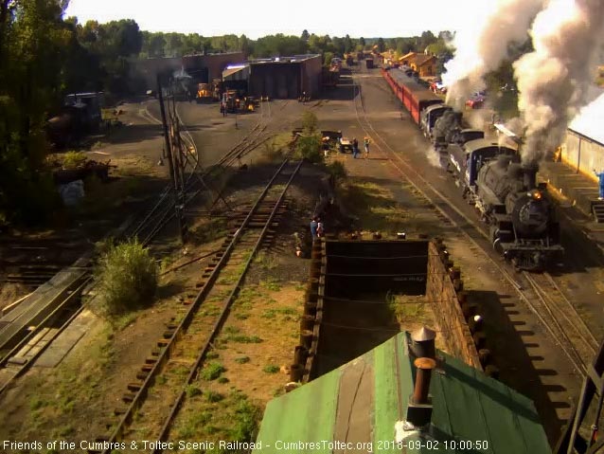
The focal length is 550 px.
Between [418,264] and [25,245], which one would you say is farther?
[25,245]

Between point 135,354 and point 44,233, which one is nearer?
point 135,354

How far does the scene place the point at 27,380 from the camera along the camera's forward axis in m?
11.6

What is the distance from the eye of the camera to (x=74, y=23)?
1932 inches

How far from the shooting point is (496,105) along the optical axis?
5109 centimetres

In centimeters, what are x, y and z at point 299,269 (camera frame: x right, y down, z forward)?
(-7, 120, 1558)

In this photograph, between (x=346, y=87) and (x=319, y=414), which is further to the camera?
(x=346, y=87)

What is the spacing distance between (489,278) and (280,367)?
24.9 ft

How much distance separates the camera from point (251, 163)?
28.9 meters

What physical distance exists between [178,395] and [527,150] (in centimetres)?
1282

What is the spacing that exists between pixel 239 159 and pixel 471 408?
26406 millimetres

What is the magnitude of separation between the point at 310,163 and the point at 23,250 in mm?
13517

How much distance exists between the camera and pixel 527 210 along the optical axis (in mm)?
15602

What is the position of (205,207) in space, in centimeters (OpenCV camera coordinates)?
(-369, -76, 2125)

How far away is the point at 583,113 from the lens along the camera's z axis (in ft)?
98.1

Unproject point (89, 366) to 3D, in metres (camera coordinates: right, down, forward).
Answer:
(-4.39, 2.87, 11.43)

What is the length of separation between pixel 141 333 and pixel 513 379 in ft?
26.0

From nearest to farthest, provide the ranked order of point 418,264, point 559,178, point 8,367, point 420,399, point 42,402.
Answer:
point 420,399
point 42,402
point 8,367
point 418,264
point 559,178

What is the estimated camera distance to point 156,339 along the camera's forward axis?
39.2 ft

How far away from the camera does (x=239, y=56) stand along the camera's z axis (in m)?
78.2

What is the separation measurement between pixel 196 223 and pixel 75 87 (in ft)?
134

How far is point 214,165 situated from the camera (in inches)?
1131

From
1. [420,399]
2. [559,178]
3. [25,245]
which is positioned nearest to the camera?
[420,399]
